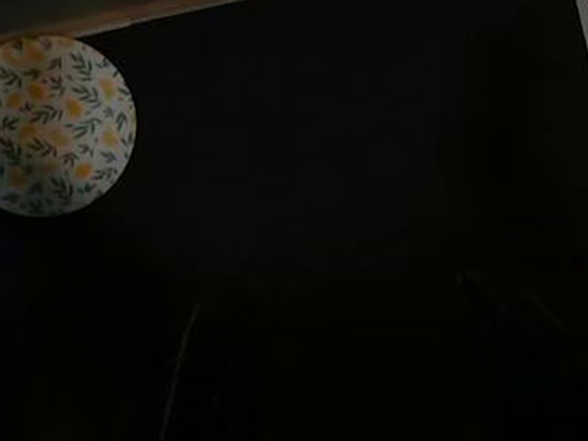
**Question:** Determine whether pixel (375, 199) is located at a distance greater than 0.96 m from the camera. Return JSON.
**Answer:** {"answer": false}

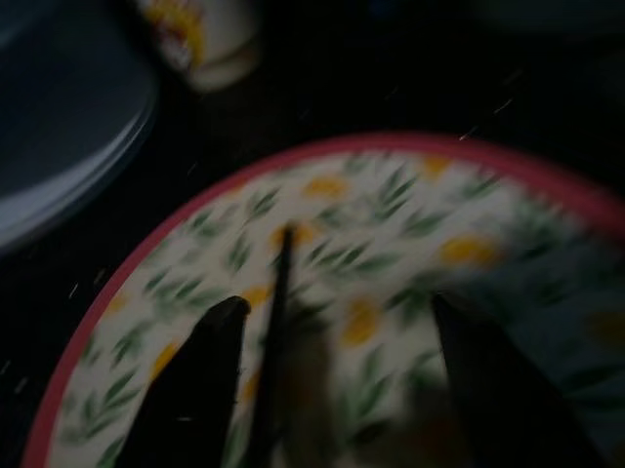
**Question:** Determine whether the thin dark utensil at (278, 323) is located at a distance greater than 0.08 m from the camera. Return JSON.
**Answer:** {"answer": true}

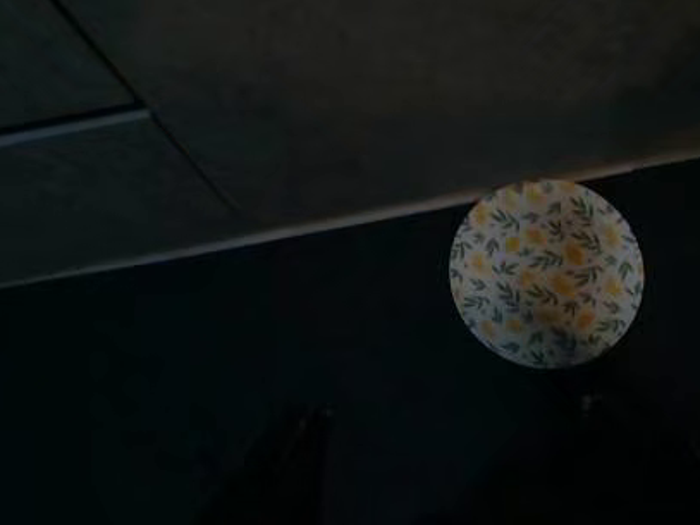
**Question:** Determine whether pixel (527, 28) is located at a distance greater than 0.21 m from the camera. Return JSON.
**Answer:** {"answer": true}

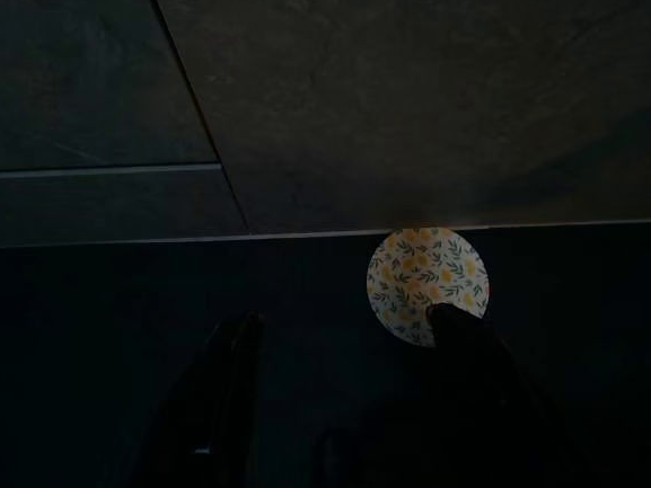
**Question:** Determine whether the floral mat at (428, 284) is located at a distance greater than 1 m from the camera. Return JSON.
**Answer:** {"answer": false}

